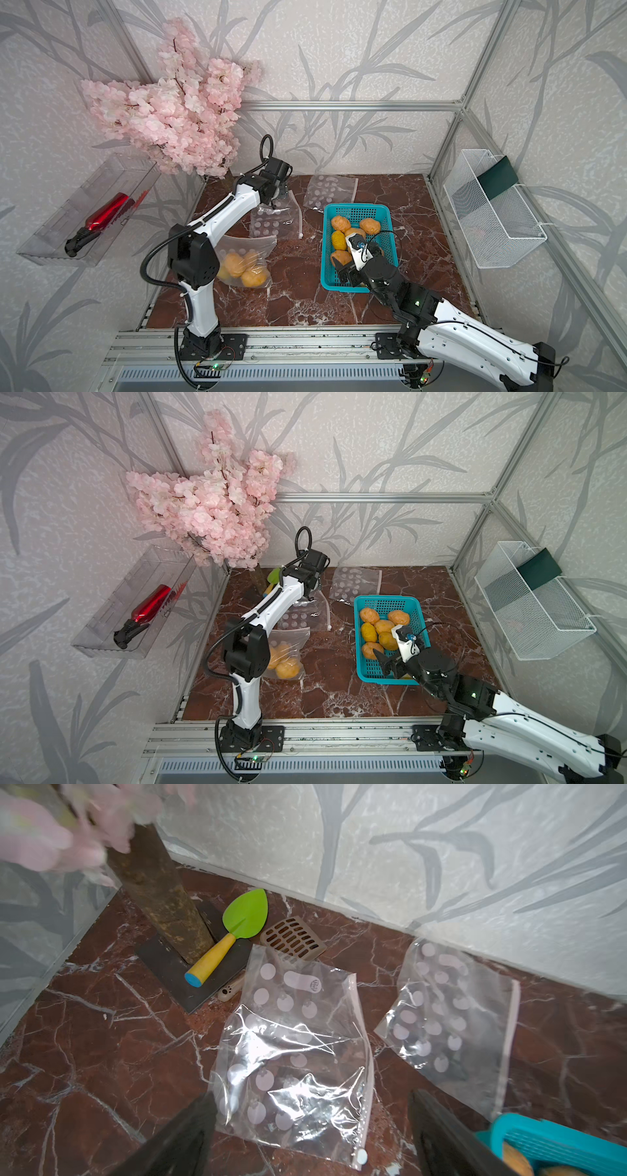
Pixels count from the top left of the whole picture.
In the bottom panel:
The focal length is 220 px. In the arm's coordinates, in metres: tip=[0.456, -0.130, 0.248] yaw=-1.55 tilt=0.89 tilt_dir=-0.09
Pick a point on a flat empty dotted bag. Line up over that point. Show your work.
Flat empty dotted bag: at (291, 1055)
Going straight down, the gripper lands at: (290, 1088)
Error right in the image ≈ 0.001 m
Error up in the image ≈ 0.041 m
Image right, in the arm's axes = (cos(yaw), sin(yaw)) = (cos(-1.55), sin(-1.55)) = (0.021, -1.000)
Image up, in the arm's axes = (-sin(yaw), cos(yaw)) = (1.000, 0.021)
Move = error right × image right + error up × image up = 0.001 × (0.021, -1.000) + 0.041 × (1.000, 0.021) = (0.041, 0.000) m
Target = tip + move = (0.456, -0.130) + (0.041, 0.000) = (0.497, -0.130) m
Distance to move = √(0.041² + 0.000²) = 0.041 m
Lined up before the move (within 0.02 m)? 0.041 ≥ 0.02, so no
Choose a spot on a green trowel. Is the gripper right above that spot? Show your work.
Green trowel: at (237, 926)
Going straight down, the gripper lands at: (290, 1088)
Error right in the image ≈ -0.102 m
Error up in the image ≈ 0.241 m
Image right, in the arm's axes = (cos(yaw), sin(yaw)) = (cos(-1.55), sin(-1.55)) = (0.021, -1.000)
Image up, in the arm's axes = (-sin(yaw), cos(yaw)) = (1.000, 0.021)
Move = error right × image right + error up × image up = -0.102 × (0.021, -1.000) + 0.241 × (1.000, 0.021) = (0.239, 0.107) m
Target = tip + move = (0.456, -0.130) + (0.239, 0.107) = (0.695, -0.023) m
Distance to move = √(0.239² + 0.107²) = 0.262 m
Lined up (within 0.02 m)? 0.262 ≥ 0.02, so no
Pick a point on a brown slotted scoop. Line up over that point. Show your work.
Brown slotted scoop: at (293, 938)
Going straight down, the gripper lands at: (290, 1088)
Error right in the image ≈ -0.003 m
Error up in the image ≈ 0.221 m
Image right, in the arm's axes = (cos(yaw), sin(yaw)) = (cos(-1.55), sin(-1.55)) = (0.021, -1.000)
Image up, in the arm's axes = (-sin(yaw), cos(yaw)) = (1.000, 0.021)
Move = error right × image right + error up × image up = -0.003 × (0.021, -1.000) + 0.221 × (1.000, 0.021) = (0.221, 0.008) m
Target = tip + move = (0.456, -0.130) + (0.221, 0.008) = (0.677, -0.122) m
Distance to move = √(0.221² + 0.008²) = 0.221 m
Lined up before the move (within 0.02 m)? 0.221 ≥ 0.02, so no
